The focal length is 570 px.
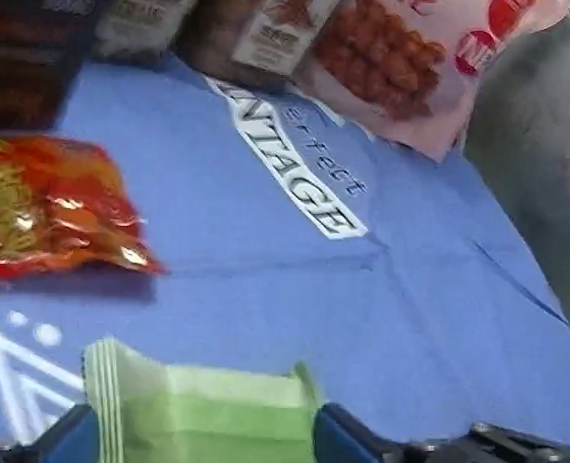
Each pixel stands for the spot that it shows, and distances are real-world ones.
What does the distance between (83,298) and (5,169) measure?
6.1 cm

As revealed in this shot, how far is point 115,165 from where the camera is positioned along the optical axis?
0.240 meters

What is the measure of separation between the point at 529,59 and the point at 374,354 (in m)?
0.514

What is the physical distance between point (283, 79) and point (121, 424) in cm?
32.4

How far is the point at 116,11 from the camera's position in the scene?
0.302m

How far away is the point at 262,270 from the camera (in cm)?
25.2

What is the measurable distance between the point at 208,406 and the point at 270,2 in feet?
0.937

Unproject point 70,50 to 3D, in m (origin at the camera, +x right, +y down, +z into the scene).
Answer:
(-0.087, -0.077, 0.217)

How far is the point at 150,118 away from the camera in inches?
11.76

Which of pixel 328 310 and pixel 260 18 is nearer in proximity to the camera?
pixel 328 310

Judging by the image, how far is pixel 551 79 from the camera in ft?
1.972

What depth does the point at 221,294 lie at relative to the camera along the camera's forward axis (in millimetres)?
225

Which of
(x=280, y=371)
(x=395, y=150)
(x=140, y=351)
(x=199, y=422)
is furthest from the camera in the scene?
(x=395, y=150)

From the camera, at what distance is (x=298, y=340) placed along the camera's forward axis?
235 millimetres

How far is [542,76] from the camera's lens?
1.999 feet

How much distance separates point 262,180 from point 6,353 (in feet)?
0.637

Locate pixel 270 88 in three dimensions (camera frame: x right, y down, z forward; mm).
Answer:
(-9, -107, 416)

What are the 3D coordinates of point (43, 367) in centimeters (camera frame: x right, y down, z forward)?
(-7.2, 4.0, 15.5)

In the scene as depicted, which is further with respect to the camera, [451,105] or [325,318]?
[451,105]

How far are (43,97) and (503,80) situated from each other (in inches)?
22.54

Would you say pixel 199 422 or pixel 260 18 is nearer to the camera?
pixel 199 422

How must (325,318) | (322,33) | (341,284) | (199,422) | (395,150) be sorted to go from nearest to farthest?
(199,422) < (325,318) < (341,284) < (322,33) < (395,150)

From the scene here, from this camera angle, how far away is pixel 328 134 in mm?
399
